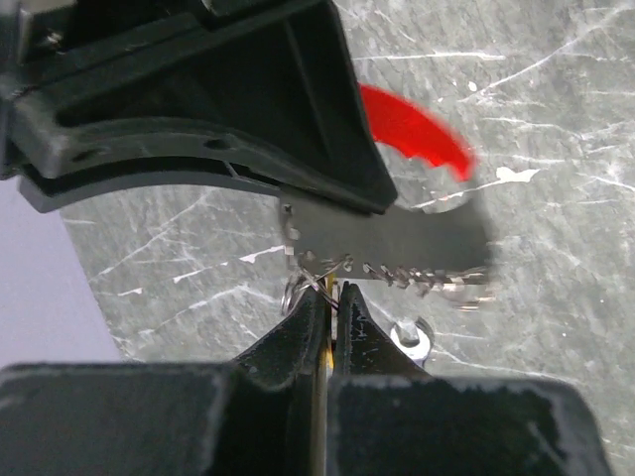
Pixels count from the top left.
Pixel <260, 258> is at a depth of 494 millimeters.
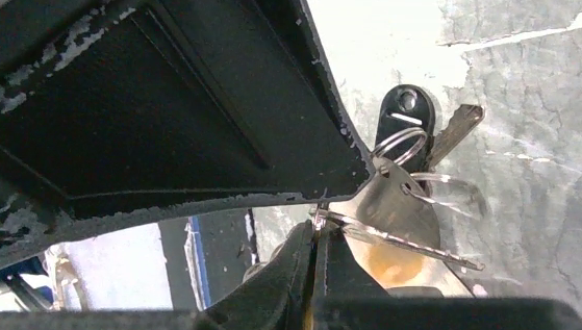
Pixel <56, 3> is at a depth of 57 millimeters.
